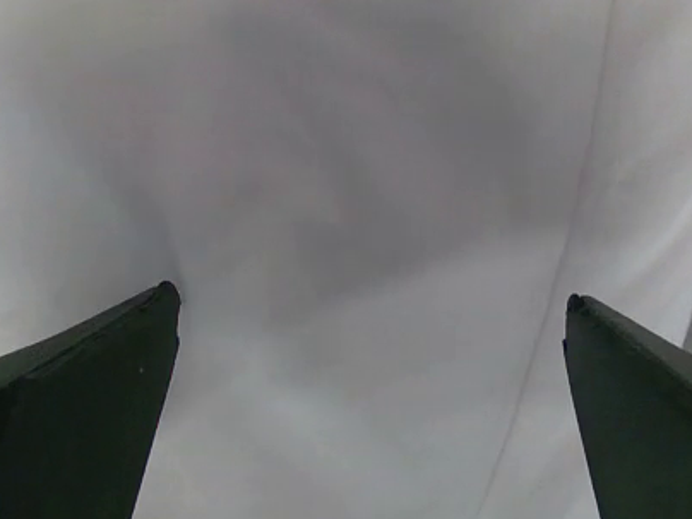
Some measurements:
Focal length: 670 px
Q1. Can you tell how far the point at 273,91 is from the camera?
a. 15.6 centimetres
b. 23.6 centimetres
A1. a

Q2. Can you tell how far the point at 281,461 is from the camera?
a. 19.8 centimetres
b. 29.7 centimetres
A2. a

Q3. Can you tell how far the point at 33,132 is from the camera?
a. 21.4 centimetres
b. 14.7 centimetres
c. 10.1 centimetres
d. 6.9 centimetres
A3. b

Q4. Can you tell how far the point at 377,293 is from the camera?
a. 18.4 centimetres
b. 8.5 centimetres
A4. a

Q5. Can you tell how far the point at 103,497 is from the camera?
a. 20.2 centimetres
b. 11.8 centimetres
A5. b

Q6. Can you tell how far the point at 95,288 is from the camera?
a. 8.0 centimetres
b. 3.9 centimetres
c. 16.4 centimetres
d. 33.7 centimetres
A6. c

